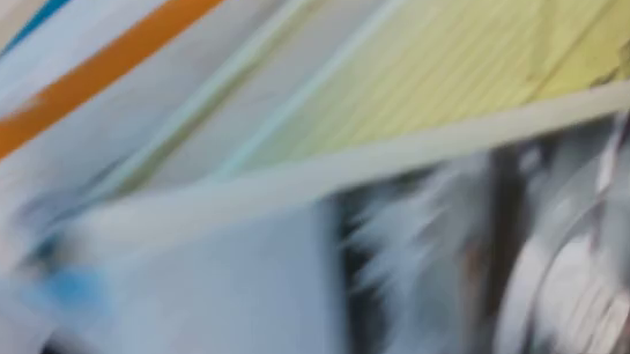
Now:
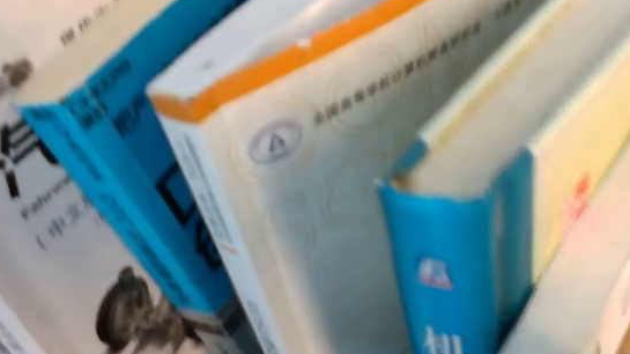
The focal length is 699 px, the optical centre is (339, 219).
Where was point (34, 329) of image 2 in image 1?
out of view
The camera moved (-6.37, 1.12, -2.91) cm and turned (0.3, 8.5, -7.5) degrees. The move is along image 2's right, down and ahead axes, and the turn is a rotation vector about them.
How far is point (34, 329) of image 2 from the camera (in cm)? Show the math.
Same point in image 1: out of view, so can't triangulate
Depth ≈ 22.9 cm
